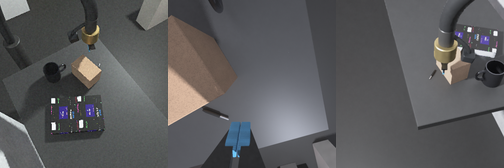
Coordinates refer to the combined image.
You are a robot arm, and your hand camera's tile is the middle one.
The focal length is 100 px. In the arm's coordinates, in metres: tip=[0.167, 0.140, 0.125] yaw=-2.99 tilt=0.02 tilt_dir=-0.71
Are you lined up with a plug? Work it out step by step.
Plug: at (214, 113)
Spot straight below the gripper: (246, 94)
Error right in the picture ≈ -0.060 m
Error up in the picture ≈ -0.036 m
Picture right, in the arm's axes = (cos(yaw), sin(yaw)) = (cos(-2.99), sin(-2.99)) = (-0.989, -0.151)
Picture up, in the arm's axes = (-sin(yaw), cos(yaw)) = (0.151, -0.989)
Move = error right × picture right + error up × picture up = -0.060 × (-0.989, -0.151) + (-0.036) × (0.151, -0.989) = (0.054, 0.045) m
New position = tip + move = (0.167, 0.140) + (0.054, 0.045) = (0.221, 0.185) m
Distance to move = √(0.054² + 0.045²) = 0.070 m
Lined up (within 0.02 m)? 0.070 ≥ 0.02, so no
